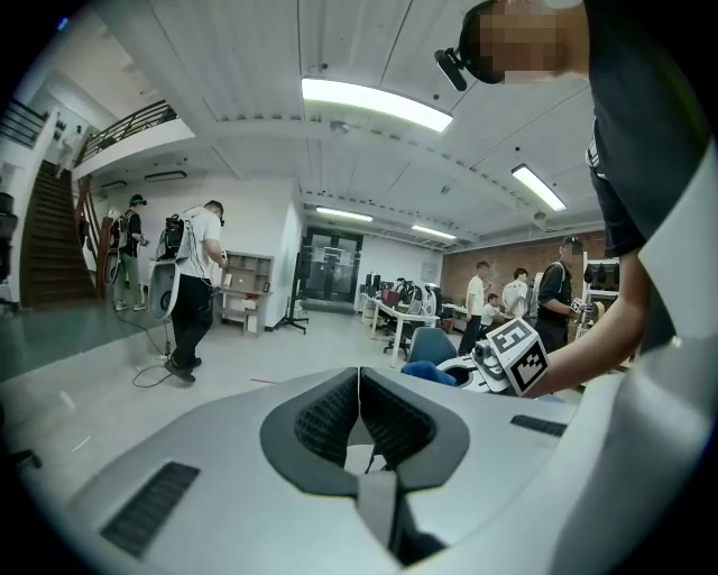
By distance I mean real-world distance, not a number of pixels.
How far is the spot at pixel (312, 194) located from the spot at pixel (395, 194)? 6.1 ft
Determine the distance from the spot at pixel (451, 312) to the point at pixel (432, 373). 17.6 ft
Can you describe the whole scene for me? This is a wide, bright room with a white ceiling, long light fixtures, a staircase on the left and a brick wall on the right. Several people are standing around, some wearing backpacks with cables, and there are tables with equipment further back. A gripper with dark fingers fills the foreground, and a person with a blurred face leans in from the right.
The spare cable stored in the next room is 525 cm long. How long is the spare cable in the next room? 525 cm
Range to the spot at pixel (312, 194)? 11.7 ft
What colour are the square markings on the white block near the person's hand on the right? Black
What is the depth value of the point at pixel (432, 373)? 0.7 ft
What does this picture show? A fisheye view over a pale gripper with dark fingers shows several people standing and working in a large indoor workspace.
